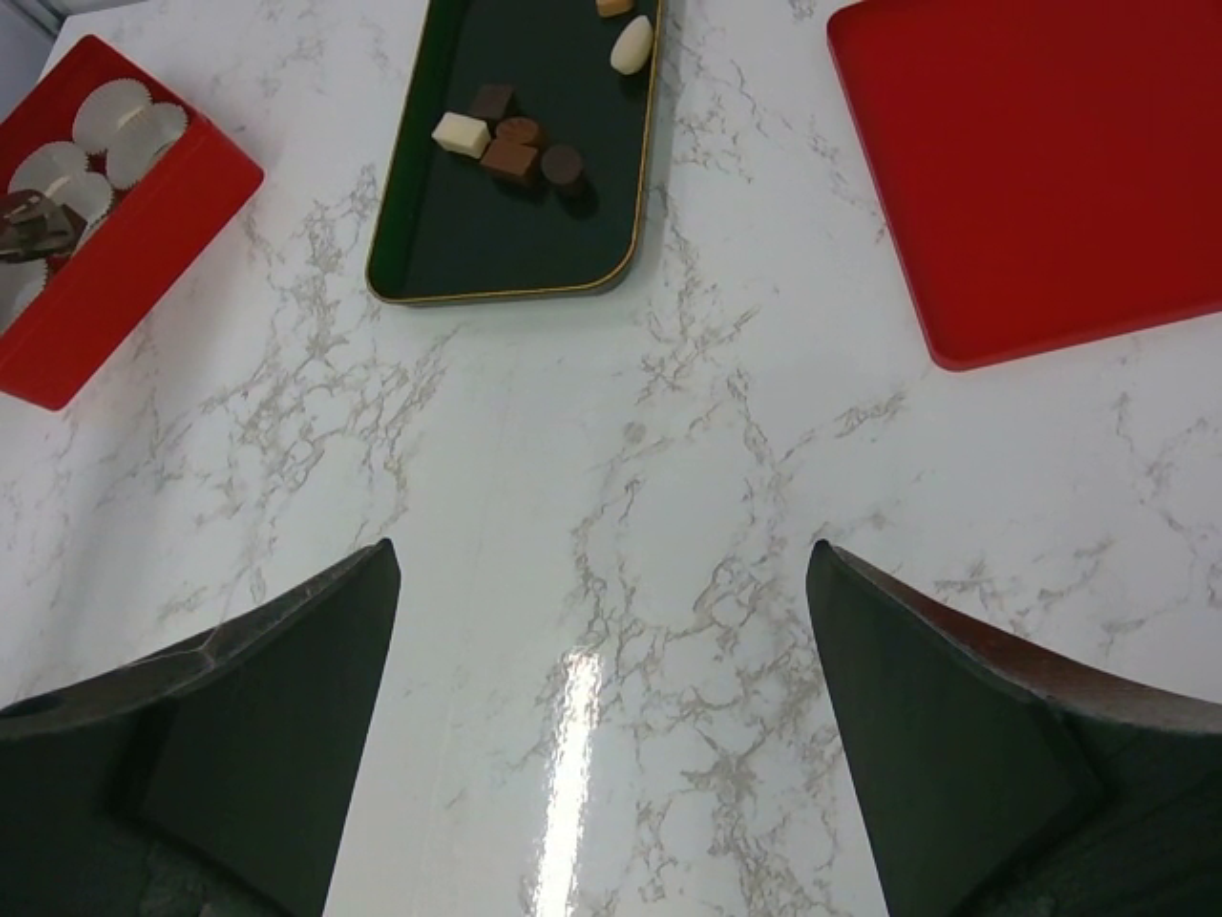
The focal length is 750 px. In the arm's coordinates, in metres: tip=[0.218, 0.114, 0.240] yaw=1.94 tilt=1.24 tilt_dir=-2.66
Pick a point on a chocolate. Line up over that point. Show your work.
Chocolate: at (506, 161)
Where the gripper would land: (752, 664)
Offset right in the picture ≈ -0.131 m
Offset up in the picture ≈ 0.313 m
Picture right, in the arm's axes = (cos(yaw), sin(yaw)) = (cos(1.94), sin(1.94)) = (-0.361, 0.933)
Picture up, in the arm's axes = (-sin(yaw), cos(yaw)) = (-0.933, -0.361)
Move = offset right × picture right + offset up × picture up = -0.131 × (-0.361, 0.933) + 0.313 × (-0.933, -0.361) = (-0.245, -0.235) m
Goal = tip + move = (0.218, 0.114) + (-0.245, -0.235) = (-0.027, -0.121) m
Distance to move = √((-0.245)² + (-0.235)²) = 0.339 m
Already lined up (within 0.02 m)? 0.339 ≥ 0.02, so no
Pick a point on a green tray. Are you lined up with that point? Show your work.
Green tray: at (461, 234)
Where the gripper would land: (752, 664)
Offset right in the picture ≈ -0.171 m
Offset up in the picture ≈ 0.279 m
Picture right, in the arm's axes = (cos(yaw), sin(yaw)) = (cos(1.94), sin(1.94)) = (-0.361, 0.933)
Picture up, in the arm's axes = (-sin(yaw), cos(yaw)) = (-0.933, -0.361)
Move = offset right × picture right + offset up × picture up = -0.171 × (-0.361, 0.933) + 0.279 × (-0.933, -0.361) = (-0.199, -0.260) m
Goal = tip + move = (0.218, 0.114) + (-0.199, -0.260) = (0.019, -0.146) m
Distance to move = √((-0.199)² + (-0.260)²) = 0.327 m
Lined up (within 0.02 m)? 0.327 ≥ 0.02, so no
